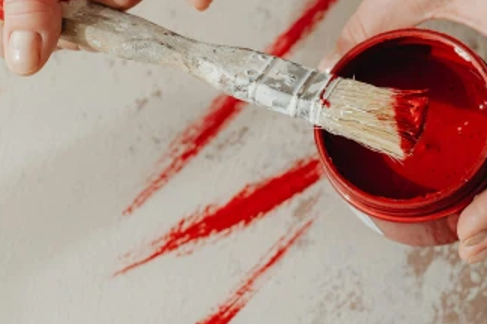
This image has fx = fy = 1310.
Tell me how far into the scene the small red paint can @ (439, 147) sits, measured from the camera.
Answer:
503 mm
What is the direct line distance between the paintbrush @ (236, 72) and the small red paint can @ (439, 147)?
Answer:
84 mm
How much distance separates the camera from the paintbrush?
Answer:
510 mm
